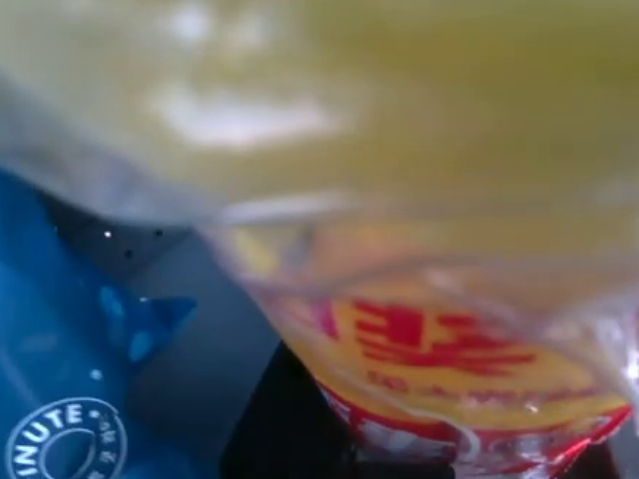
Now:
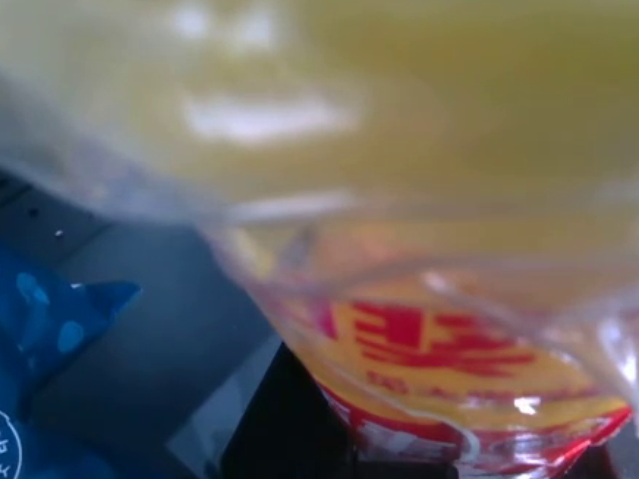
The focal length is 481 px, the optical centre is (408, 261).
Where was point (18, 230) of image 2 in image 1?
[95, 248]
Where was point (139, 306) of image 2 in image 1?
[198, 320]
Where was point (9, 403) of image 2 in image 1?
[118, 399]
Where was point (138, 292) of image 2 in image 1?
[195, 306]
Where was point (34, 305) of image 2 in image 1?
[112, 316]
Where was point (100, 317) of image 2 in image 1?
[163, 328]
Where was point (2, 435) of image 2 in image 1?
[111, 427]
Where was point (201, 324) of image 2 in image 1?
[253, 339]
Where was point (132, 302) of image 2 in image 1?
[191, 316]
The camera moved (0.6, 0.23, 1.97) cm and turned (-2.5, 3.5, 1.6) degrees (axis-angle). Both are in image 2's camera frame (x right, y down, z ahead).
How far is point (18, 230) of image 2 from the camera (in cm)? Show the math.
Same point in image 1: (95, 248)
Lens distortion: too large to triangulate
Depth by eye ≈ 28.8 cm
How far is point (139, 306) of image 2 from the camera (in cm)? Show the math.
Same point in image 1: (198, 320)
Lens distortion: small
Corrected for the turn = (198, 320) rotated by (2.5, -3.5, -1.6) degrees = (165, 307)
Parallax in x = 165 − 139 = 26 px
Pixels from centre = 165 − 408 = -243 px
Depth = (focal length × move right − pixels from centre × move ahead) ÷ parallax = (481 × 0.6 − (-243) × 1.97) ÷ 26 = (288.6 − (-478.71)) ÷ 26 = 767.31 ÷ 26 = 29.5 cm
